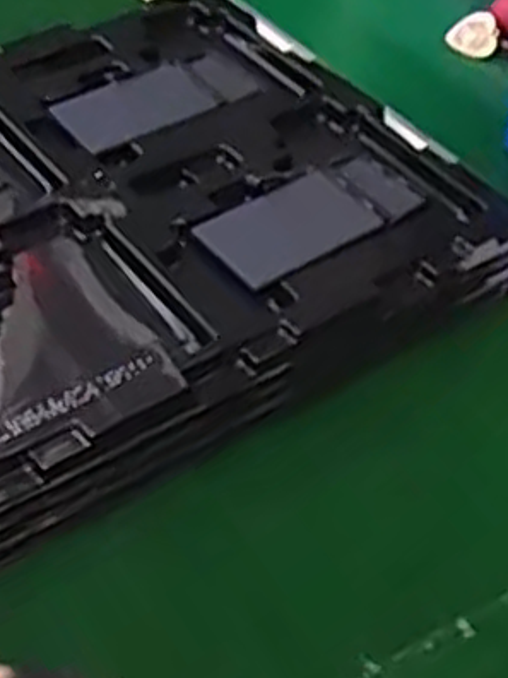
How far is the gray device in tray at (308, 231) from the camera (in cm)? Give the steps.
Opposite edges: (220, 262), (397, 174)
Physical size ≈ 7.5 cm
Size in the image = √((397 − 220)² + (262 − 174)²) = 198 px
Focal length ≈ 1150 px
Distance = focal length × physical size ÷ size in the image = 1150 × 7.5 ÷ 198 = 43.6 cm
